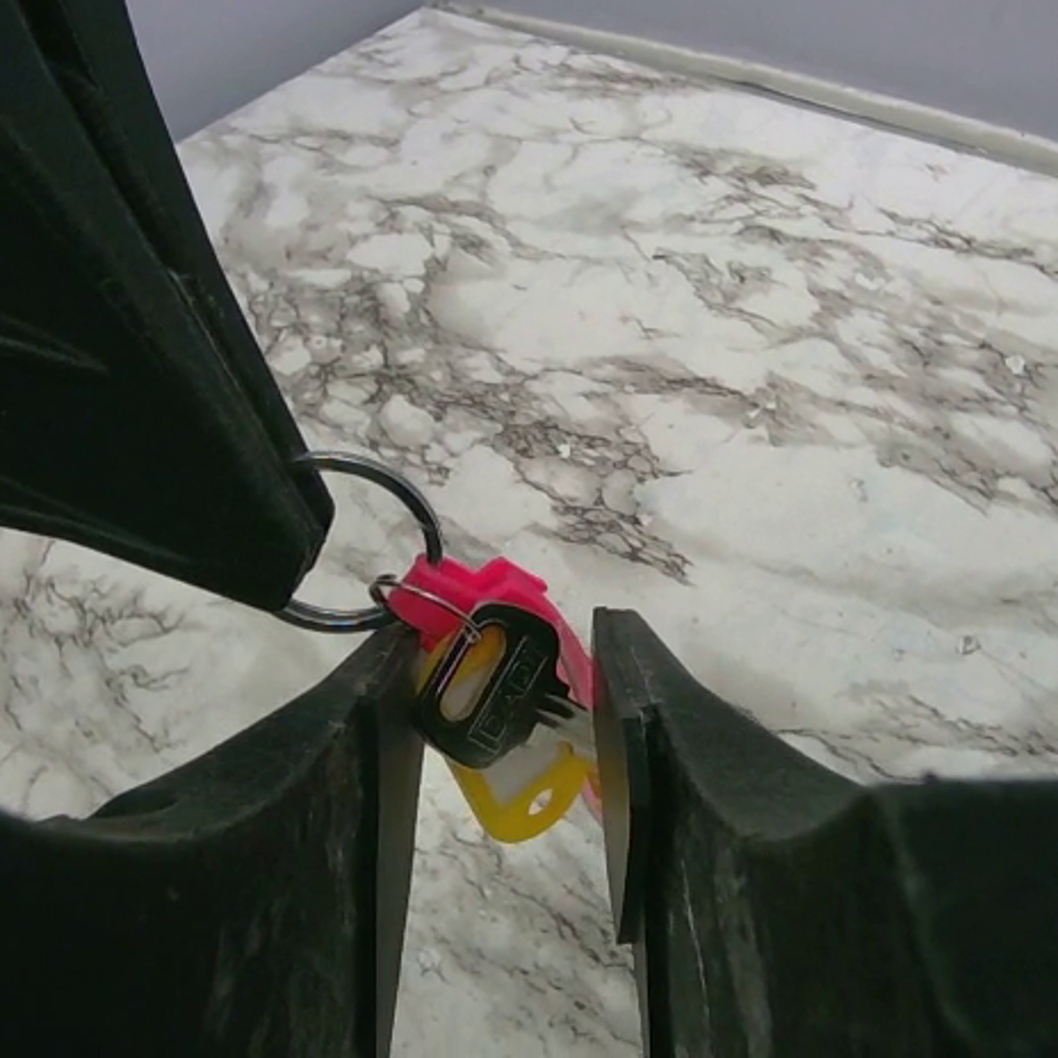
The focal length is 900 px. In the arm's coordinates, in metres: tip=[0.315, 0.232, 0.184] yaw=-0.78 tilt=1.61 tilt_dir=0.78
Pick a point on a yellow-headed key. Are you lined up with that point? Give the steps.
Yellow-headed key: pixel (500, 803)
Going straight down, the gripper lands at: (510, 625)
Offset right in the image ≈ -0.004 m
Offset up in the image ≈ -0.024 m
Image right, in the arm's axes = (cos(yaw), sin(yaw)) = (cos(-0.78), sin(-0.78)) = (0.711, -0.703)
Image up, in the arm's axes = (-sin(yaw), cos(yaw)) = (0.703, 0.711)
Move = offset right * image right + offset up * image up = -0.004 * (0.711, -0.703) + (-0.024) * (0.703, 0.711) = (-0.020, -0.014) m
Goal = tip + move = (0.315, 0.232) + (-0.020, -0.014) = (0.295, 0.218) m
Distance to move = sqrt((-0.020)^2 + (-0.014)^2) = 0.024 m
Lined up (within 0.02 m)? 0.024 >= 0.02, so no
